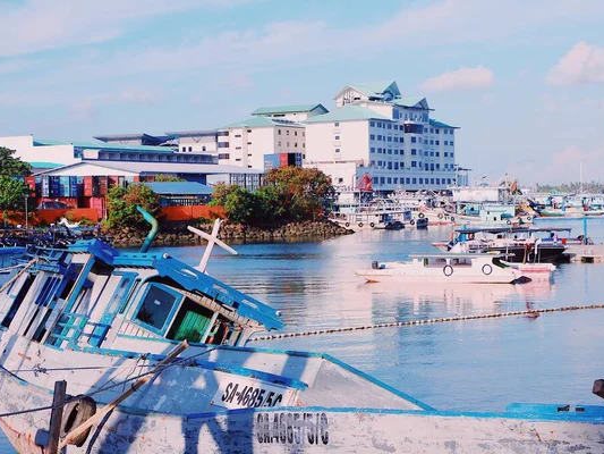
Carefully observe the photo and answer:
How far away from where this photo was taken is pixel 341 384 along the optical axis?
1332 centimetres

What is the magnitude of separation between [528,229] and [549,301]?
24.8 metres

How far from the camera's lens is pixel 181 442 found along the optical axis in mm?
12065

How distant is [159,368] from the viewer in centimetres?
1341

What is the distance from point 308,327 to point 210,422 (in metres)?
22.7

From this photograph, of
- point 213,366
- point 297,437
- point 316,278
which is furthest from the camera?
point 316,278

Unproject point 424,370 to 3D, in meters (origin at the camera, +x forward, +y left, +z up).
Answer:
(26.59, -3.41, -4.00)

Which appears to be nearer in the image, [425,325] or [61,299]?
[61,299]

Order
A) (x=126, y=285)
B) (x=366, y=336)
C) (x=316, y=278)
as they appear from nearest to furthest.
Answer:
(x=126, y=285), (x=366, y=336), (x=316, y=278)

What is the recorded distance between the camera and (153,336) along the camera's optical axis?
15.4 metres

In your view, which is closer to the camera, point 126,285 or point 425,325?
point 126,285

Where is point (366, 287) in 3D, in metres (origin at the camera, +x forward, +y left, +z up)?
(49.28, -3.34, -3.13)

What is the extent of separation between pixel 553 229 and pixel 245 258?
22777 mm

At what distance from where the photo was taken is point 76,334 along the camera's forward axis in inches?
631

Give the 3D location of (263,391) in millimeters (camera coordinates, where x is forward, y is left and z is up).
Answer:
(12431, 502, -2134)

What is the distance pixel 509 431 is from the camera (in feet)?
33.2

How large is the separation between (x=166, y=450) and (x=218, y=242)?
17.8ft

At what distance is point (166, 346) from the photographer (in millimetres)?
15027

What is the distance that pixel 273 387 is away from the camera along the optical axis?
12415mm

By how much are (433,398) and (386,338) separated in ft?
30.0

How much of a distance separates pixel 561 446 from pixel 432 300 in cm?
3386

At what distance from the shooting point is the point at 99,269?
55.1 ft

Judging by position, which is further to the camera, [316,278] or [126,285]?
[316,278]
